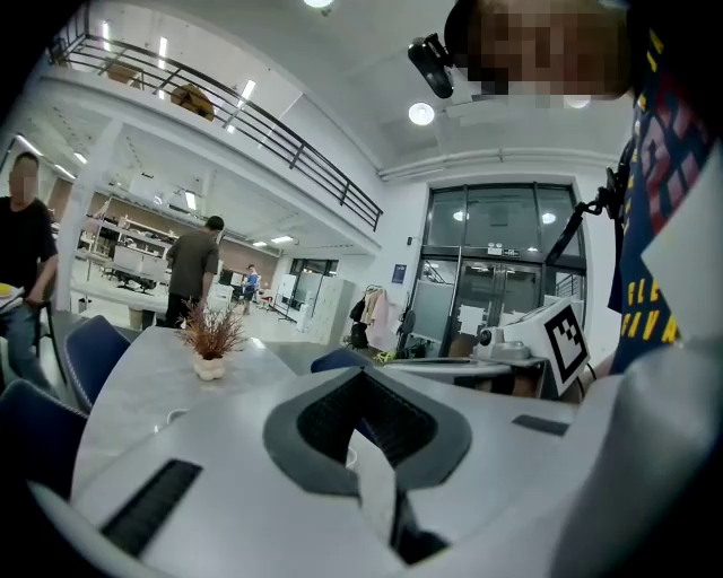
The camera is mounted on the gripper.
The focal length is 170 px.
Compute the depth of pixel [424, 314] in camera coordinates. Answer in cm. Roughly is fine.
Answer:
Its depth is about 350 centimeters.
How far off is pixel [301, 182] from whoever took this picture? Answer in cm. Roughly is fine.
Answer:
Depth: 247 centimeters.
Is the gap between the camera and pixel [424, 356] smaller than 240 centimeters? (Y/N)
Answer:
N
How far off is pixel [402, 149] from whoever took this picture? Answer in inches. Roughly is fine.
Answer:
Pixel [402, 149] sits about 150 inches away.
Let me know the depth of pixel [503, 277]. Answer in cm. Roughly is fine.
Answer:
Roughly 268 centimeters from the viewpoint.
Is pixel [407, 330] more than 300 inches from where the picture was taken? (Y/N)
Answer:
N
